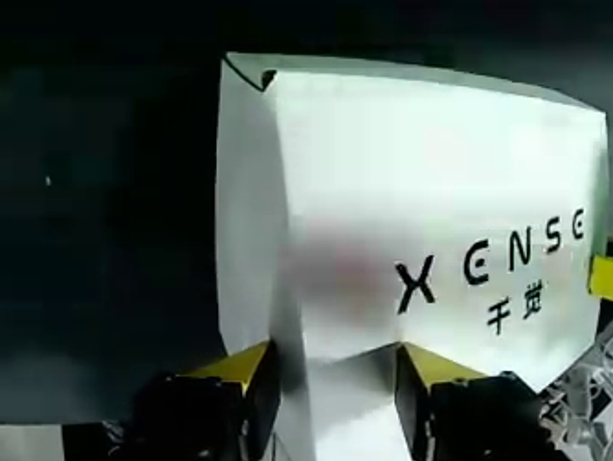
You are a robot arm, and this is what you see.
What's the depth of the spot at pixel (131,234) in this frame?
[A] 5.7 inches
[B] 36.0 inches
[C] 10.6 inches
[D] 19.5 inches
[A]
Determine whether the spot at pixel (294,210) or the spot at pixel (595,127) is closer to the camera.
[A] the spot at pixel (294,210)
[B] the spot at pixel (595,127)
[A]
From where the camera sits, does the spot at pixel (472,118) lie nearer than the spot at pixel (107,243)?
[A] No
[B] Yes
[B]
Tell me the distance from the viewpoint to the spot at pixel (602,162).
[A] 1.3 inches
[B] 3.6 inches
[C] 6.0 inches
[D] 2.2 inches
[C]
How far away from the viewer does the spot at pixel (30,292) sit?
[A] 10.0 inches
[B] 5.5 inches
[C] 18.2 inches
[B]
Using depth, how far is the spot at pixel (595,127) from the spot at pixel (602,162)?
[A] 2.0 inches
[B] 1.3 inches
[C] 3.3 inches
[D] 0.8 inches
[D]
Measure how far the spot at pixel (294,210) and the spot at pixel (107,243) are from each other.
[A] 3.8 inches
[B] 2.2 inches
[A]
